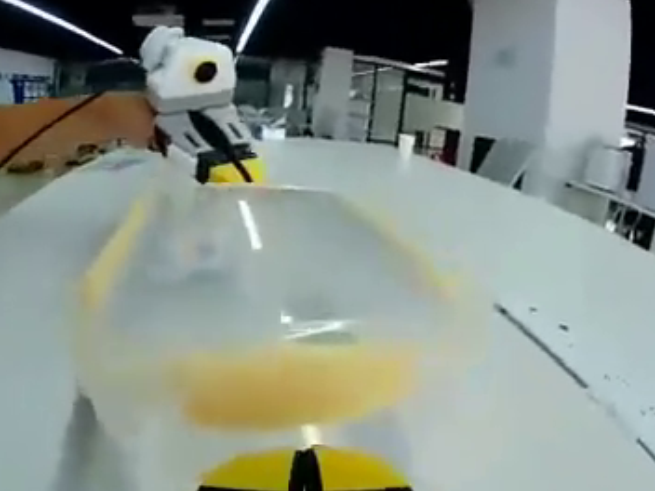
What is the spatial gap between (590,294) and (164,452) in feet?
1.438

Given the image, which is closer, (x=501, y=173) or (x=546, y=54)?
(x=501, y=173)

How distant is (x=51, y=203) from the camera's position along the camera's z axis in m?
0.500

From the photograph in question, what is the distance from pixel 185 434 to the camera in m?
0.157

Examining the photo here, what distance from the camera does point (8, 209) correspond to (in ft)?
1.531

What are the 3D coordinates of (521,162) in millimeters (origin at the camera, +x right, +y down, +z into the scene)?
(808, -355, 1470)

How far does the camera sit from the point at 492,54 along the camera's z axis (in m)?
2.926

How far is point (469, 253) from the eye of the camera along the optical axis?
449 millimetres

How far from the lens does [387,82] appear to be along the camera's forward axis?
233.28 inches

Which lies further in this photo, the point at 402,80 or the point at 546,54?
the point at 402,80

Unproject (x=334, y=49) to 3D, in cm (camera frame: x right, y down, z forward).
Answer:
(14.3, -319.4, 581.7)

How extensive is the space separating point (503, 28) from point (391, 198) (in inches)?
121.13

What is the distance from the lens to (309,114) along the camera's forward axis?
20.430ft

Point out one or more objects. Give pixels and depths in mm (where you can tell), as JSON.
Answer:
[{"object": "plate", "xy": [626, 424], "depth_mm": 177}, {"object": "box", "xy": [281, 281]}]

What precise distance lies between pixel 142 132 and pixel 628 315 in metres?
0.539

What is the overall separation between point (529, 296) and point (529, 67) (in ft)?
9.689

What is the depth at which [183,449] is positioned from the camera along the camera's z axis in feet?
0.488

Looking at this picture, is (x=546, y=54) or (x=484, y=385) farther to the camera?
(x=546, y=54)
